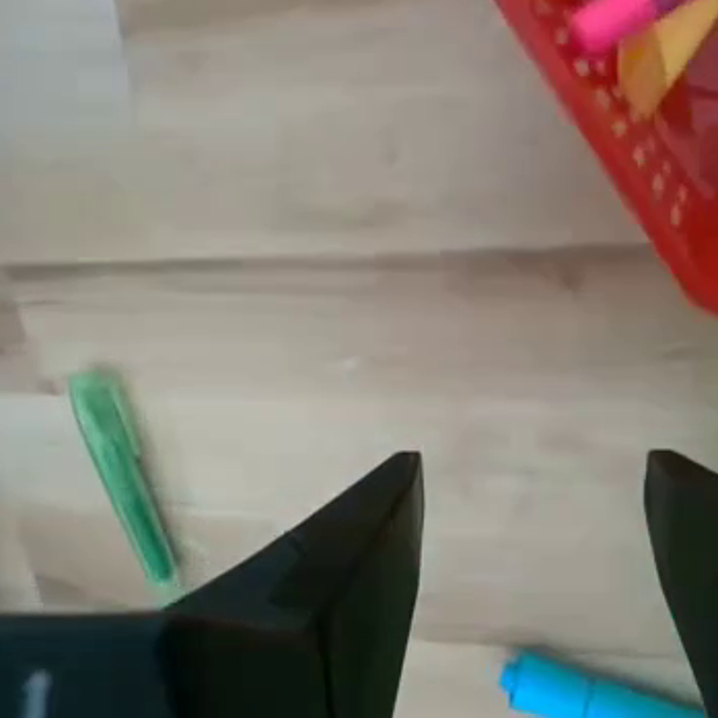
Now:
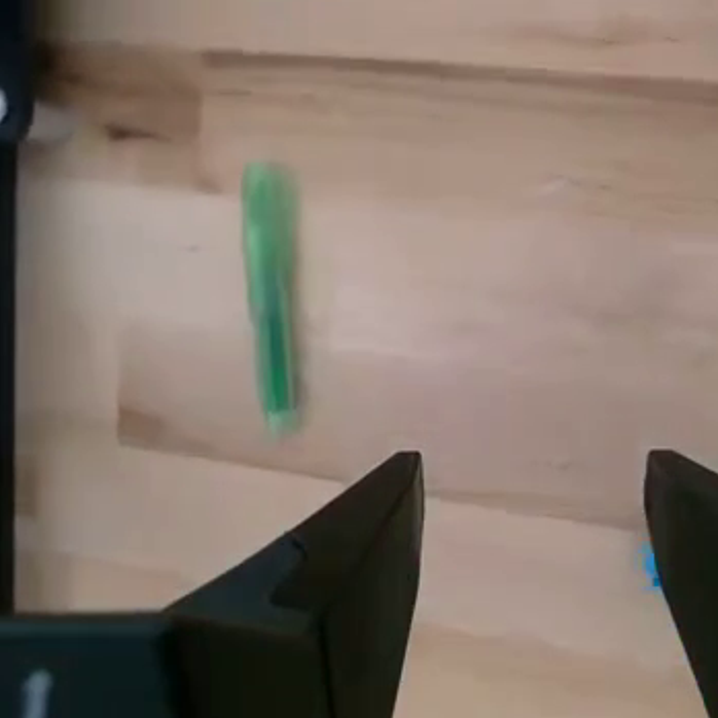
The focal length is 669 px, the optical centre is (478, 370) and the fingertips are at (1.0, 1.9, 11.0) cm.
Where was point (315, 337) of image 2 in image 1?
[181, 508]
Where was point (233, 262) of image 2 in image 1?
[90, 454]
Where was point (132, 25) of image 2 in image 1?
out of view
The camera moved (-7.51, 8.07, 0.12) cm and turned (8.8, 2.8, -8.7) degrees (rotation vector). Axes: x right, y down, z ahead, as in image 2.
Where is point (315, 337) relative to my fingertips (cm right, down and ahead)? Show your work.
Same point in image 1: (181, 508)
Lens distortion: small
Without the rotation = (181, 508) rotated by (-8.8, -2.8, 8.7) degrees = (101, 571)
Parallax in y = 571 − 337 = 234 px
Pixels from centre = 571 − 370 = 201 px
Depth = (focal length × move down − pixels from centre × move ahead) ÷ parallax = (669 × 8.07 − 201 × 0.12) ÷ 234 = (5398.83 − 24.12) ÷ 234 = 5374.71 ÷ 234 = 23.0 cm
Right of the camera = (x − centre x) × depth ÷ focal length = (315 − 478) × 23.0 ÷ 669 = -5.6 cm
Down from the camera = (y − centre y) × depth ÷ focal length = (337 − 370) × 23.0 ÷ 669 = -1.1 cm
From the fingertips = (right, down, depth) − fingertips = (-5.6, -1.1, 23.0) − (1.0, 1.9, 11.0) = (-6.6, -3.0, 12.0) cm
Is that point where the fingertips would close? no
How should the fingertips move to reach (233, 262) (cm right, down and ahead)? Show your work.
Same point in image 1: (90, 454)
Lens distortion: small
Without the rotation = (90, 454) rotated by (-8.8, -2.8, 8.7) degrees = (18, 499)
Parallax in y = 499 − 262 = 237 px
Pixels from centre = 499 − 370 = 129 px
Depth = (focal length × move down − pixels from centre × move ahead) ÷ parallax = (669 × 8.07 − 129 × 0.12) ÷ 237 = (5398.83 − 15.48) ÷ 237 = 5383.35 ÷ 237 = 22.7 cm
Right of the camera = (x − centre x) × depth ÷ focal length = (233 − 478) × 22.7 ÷ 669 = -8.3 cm
Down from the camera = (y − centre y) × depth ÷ focal length = (262 − 370) × 22.7 ÷ 669 = -3.7 cm
From the fingertips = (right, down, depth) − fingertips = (-8.3, -3.7, 22.7) − (1.0, 1.9, 11.0) = (-9.3, -5.6, 11.7) cm
Is that point where the fingertips would close? no
